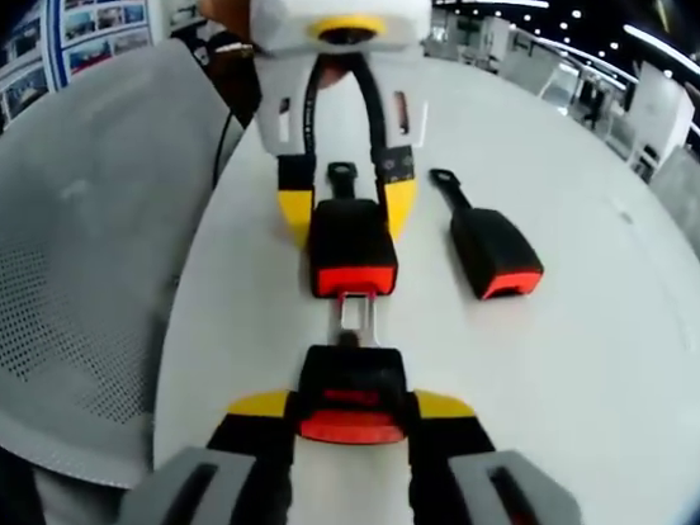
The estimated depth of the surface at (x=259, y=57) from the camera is 0.105 meters.
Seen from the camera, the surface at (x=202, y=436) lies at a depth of 0.103 meters.
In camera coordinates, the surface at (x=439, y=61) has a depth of 1.168 meters.
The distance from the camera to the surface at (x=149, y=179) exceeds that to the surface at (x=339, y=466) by 0.076 meters.
